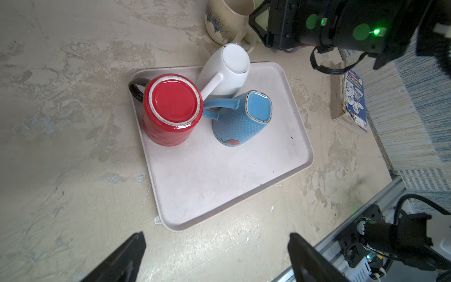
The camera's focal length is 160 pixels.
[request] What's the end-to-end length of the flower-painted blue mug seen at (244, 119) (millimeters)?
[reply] Around 111 millimeters, longest side.
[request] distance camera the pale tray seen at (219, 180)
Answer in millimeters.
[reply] Depth: 297 millimeters.
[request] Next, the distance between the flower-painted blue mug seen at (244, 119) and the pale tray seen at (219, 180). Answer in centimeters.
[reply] About 12.1 centimeters, straight-line.
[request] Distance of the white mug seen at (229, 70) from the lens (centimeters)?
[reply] The white mug seen at (229, 70) sits about 23.7 centimeters away.
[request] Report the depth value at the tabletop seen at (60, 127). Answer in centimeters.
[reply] It's 22.8 centimeters away.
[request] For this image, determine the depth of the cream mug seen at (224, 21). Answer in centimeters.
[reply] Depth: 33.4 centimeters.
